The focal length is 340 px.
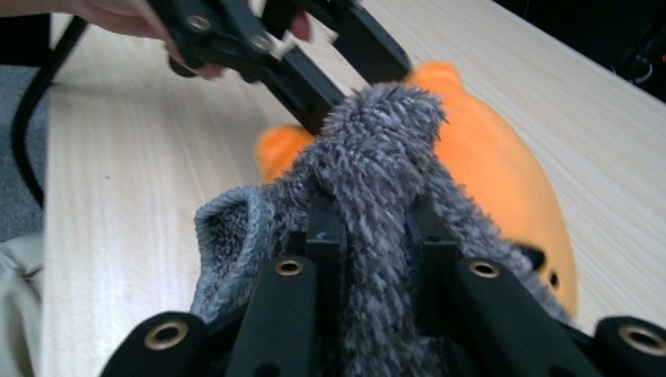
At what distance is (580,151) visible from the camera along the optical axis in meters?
0.310

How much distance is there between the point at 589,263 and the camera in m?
0.226

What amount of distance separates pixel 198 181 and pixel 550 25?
1.548m

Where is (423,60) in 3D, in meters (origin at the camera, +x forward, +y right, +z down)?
(0.385, 0.102, -0.144)

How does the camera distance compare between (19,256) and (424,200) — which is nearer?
(424,200)

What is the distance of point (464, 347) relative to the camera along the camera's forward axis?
61 millimetres

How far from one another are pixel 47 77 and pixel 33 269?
0.486 ft

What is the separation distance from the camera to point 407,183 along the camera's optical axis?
85mm

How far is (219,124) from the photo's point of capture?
264mm

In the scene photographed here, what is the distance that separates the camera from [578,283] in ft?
0.702

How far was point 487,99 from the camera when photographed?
34.8 centimetres

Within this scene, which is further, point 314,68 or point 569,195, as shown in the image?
point 569,195

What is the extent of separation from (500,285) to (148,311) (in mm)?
165

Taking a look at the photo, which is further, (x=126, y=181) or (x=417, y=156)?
(x=126, y=181)

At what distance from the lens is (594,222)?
0.253 metres

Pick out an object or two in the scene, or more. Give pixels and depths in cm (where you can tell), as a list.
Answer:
- grey fluffy sock (377, 148): 8.6 cm
- orange plush toy (495, 172)

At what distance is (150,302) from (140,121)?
5.76 inches

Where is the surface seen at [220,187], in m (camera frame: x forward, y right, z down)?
(0.224, -0.073, 0.000)
